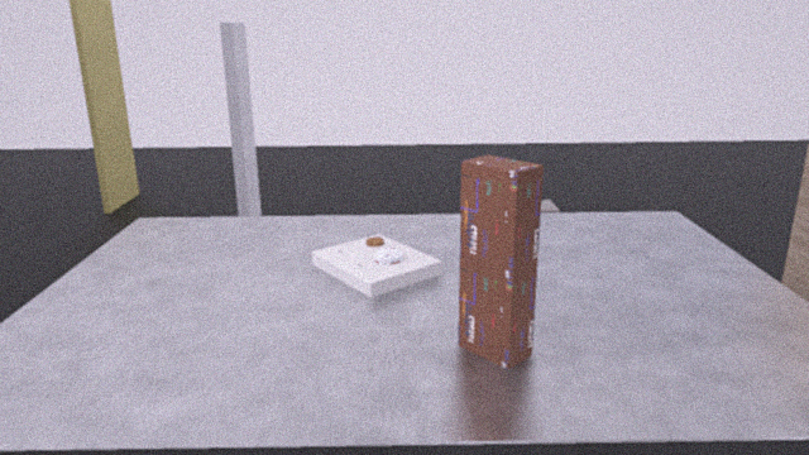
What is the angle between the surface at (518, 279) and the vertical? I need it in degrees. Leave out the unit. 0
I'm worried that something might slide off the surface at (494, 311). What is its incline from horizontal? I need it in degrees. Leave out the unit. 90
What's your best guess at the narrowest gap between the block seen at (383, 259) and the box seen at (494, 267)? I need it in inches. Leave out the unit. 7.7
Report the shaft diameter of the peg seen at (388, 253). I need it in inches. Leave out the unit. 1.9
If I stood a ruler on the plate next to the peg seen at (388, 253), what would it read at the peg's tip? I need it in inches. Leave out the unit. 0.4
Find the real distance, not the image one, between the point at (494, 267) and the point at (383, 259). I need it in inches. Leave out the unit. 12.6
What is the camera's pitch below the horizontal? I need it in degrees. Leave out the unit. 18
